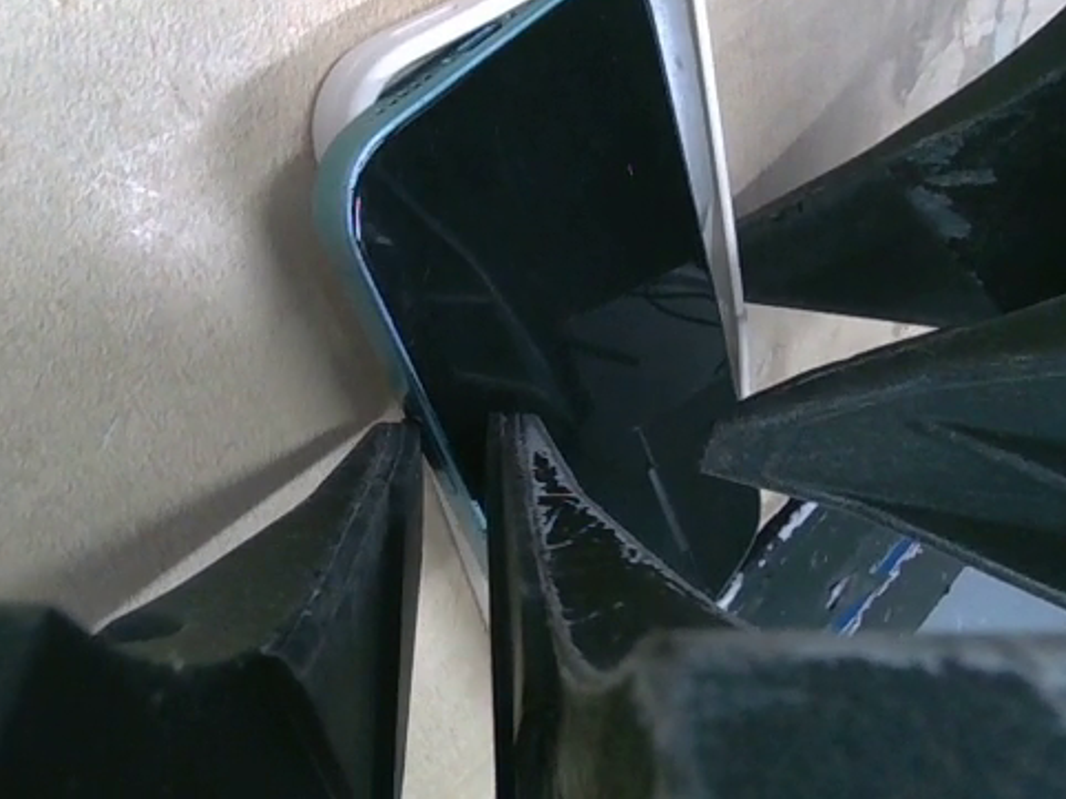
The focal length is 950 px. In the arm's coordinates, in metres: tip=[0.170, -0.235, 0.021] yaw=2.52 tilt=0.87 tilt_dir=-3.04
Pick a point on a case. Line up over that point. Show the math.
Case: pixel (686, 27)
Going straight down, the gripper lands at: (454, 434)
Error right in the picture: about 0.057 m
Error up in the picture: about 0.060 m
Picture right, in the arm's axes = (cos(yaw), sin(yaw)) = (cos(2.52), sin(2.52)) = (-0.813, 0.582)
Picture up, in the arm's axes = (-sin(yaw), cos(yaw)) = (-0.582, -0.813)
Move = error right * picture right + error up * picture up = 0.057 * (-0.813, 0.582) + 0.060 * (-0.582, -0.813) = (-0.081, -0.016) m
Goal = tip + move = (0.170, -0.235) + (-0.081, -0.016) = (0.089, -0.251) m
Distance to move = sqrt((-0.081)^2 + (-0.016)^2) = 0.083 m
Lined up before the move (within 0.02 m)? 0.083 >= 0.02, so no
